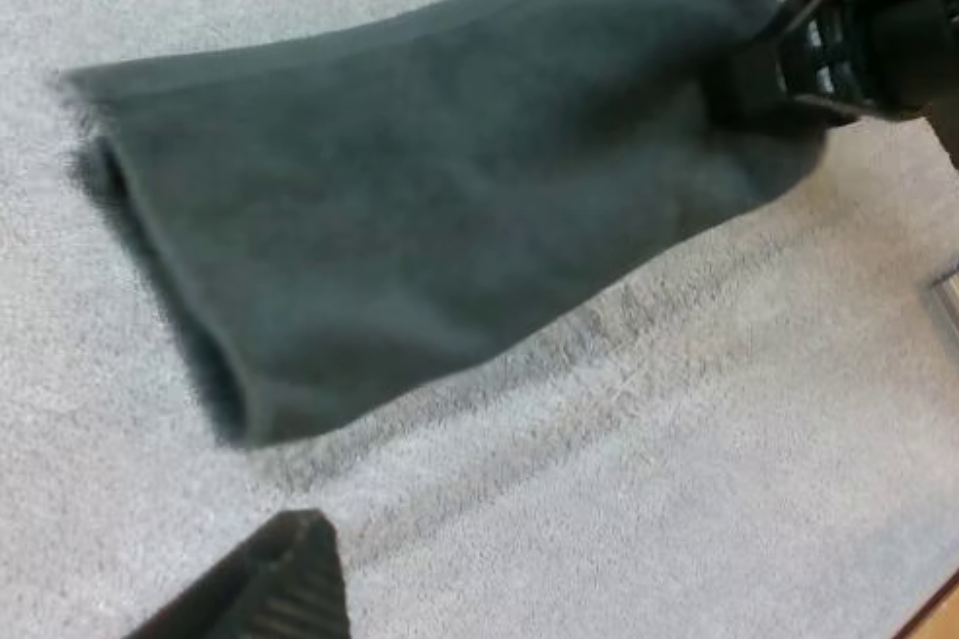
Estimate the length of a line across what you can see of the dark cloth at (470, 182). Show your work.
Real size ~ 15.0 cm
Opposite edges: (414, 11), (522, 337)
Size in pixels = sqrt((522 - 414)**2 + (337 - 11)**2) = 343 px
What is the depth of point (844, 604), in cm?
54.4
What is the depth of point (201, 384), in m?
0.410
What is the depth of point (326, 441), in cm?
42.9
